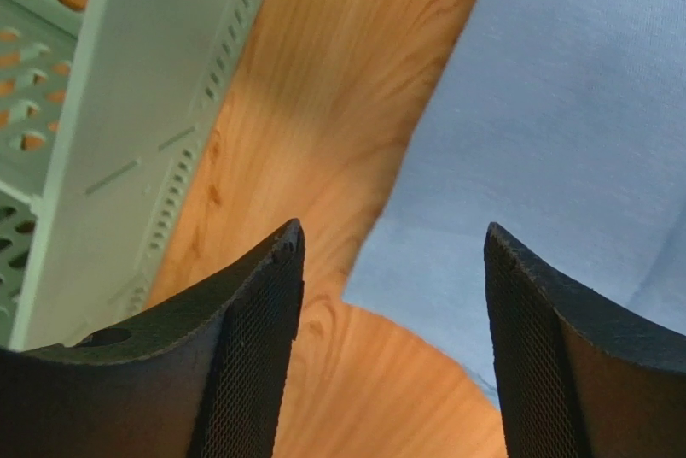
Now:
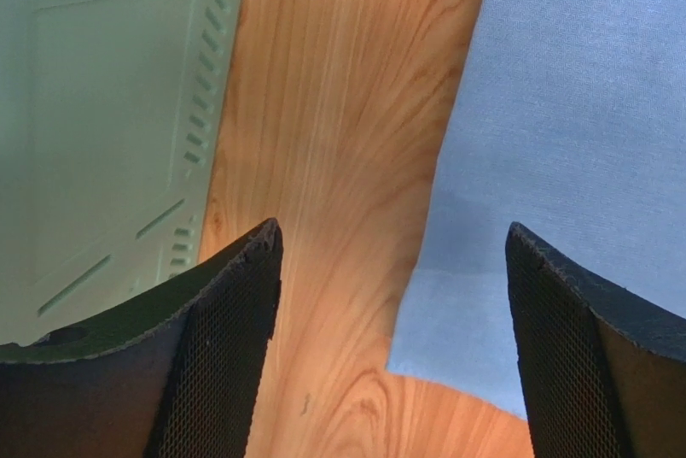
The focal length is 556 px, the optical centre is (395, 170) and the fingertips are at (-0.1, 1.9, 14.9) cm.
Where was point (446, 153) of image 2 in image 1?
[420, 129]
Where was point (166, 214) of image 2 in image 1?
[181, 137]
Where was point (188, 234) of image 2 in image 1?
[191, 157]
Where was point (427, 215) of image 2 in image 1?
[397, 176]
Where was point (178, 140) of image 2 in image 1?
[204, 77]
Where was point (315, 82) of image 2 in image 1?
[323, 48]
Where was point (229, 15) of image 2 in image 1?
out of view
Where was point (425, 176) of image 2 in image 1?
[400, 141]
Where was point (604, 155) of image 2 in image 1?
[541, 152]
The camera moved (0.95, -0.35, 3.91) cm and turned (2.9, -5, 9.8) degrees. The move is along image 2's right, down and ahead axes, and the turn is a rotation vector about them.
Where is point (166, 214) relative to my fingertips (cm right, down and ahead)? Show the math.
Same point in image 1: (181, 137)
Lens distortion: small
Without the rotation = (181, 137) rotated by (-2.9, 5, -9.8) degrees = (235, 197)
Disparity in x = 235 − 166 = 69 px
Pixels from centre = 235 − 395 = -160 px
Depth = (focal length × move right − pixels from centre × move ahead) / disparity = (556 × 0.95 − (-160) × 3.91) / 69 = (528.2 − (-625.6)) / 69 = 1153.8 / 69 = 16.7 cm
Right of the camera = (x − centre x) × depth / focal length = (166 − 395) × 16.7 / 556 = -6.9 cm
Down from the camera = (y − centre y) × depth / focal length = (214 − 170) × 16.7 / 556 = 1.3 cm
Offset = (right, down, depth) − fingertips = (-6.9, 1.3, 16.7) − (-0.1, 1.9, 14.9) = (-6.8, -0.6, 1.8) cm
If I closed now, would that point be between the fingertips? no
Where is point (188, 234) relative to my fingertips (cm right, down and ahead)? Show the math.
Same point in image 1: (191, 157)
Lens distortion: small
Without the rotation = (191, 157) rotated by (-2.9, 5, -9.8) degrees = (247, 215)
Disparity in x = 247 − 188 = 59 px
Pixels from centre = 247 − 395 = -148 px
Depth = (focal length × move right − pixels from centre × move ahead) / disparity = (556 × 0.95 − (-148) × 3.91) / 59 = (528.2 − (-578.68)) / 59 = 1106.88 / 59 = 18.8 cm
Right of the camera = (x − centre x) × depth / focal length = (188 − 395) × 18.8 / 556 = -7.0 cm
Down from the camera = (y − centre y) × depth / focal length = (234 − 170) × 18.8 / 556 = 2.2 cm
Offset = (right, down, depth) − fingertips = (-7.0, 2.2, 18.8) − (-0.1, 1.9, 14.9) = (-6.9, 0.3, 3.9) cm
If I closed now, would that point be between the fingertips? no
